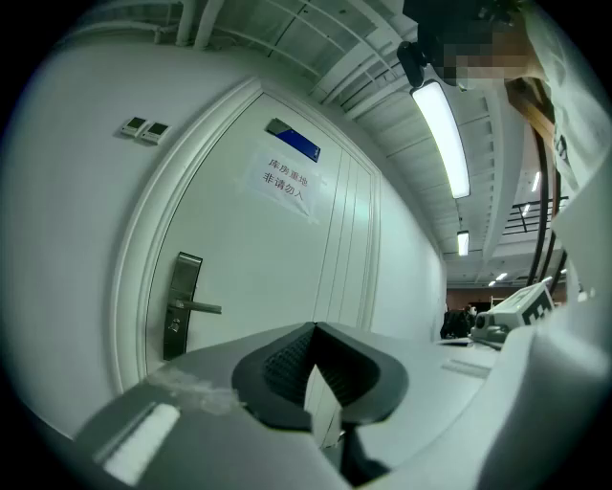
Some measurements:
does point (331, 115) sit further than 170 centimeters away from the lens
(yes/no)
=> No.
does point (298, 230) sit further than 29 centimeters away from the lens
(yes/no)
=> Yes.
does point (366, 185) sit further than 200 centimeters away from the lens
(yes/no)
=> No.
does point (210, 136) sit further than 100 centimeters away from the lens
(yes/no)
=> No.
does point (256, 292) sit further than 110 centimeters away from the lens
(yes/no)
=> No.
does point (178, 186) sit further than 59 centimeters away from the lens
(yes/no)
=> No.
